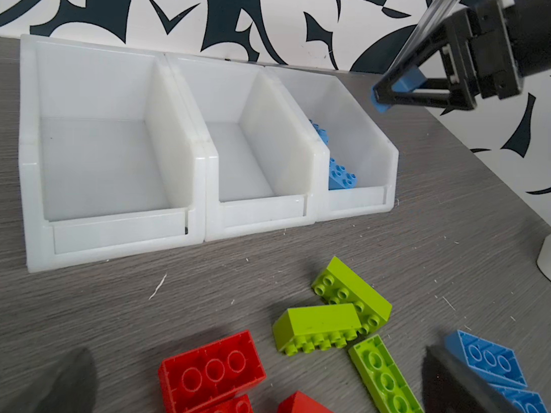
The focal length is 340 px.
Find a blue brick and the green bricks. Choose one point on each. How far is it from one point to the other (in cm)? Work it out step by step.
Blue brick: at (406, 84), depth ≈ 29.3 cm
Green bricks: at (334, 321), depth ≈ 26.6 cm
Difference across the image ≈ 19.4 cm
Depth difference = 29.3 - 26.6 = 2.7 cm
Total distance = sqrt(difference across the image^2 + depth difference^2) = sqrt(19.4^2 + 2.7^2) = 19.6 cm
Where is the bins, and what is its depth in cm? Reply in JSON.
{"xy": [114, 247], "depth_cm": 23.9}
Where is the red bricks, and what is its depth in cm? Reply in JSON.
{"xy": [206, 400], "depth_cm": 20.9}
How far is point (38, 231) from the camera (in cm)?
21.2
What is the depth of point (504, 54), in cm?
23.7
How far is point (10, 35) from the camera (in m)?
0.43
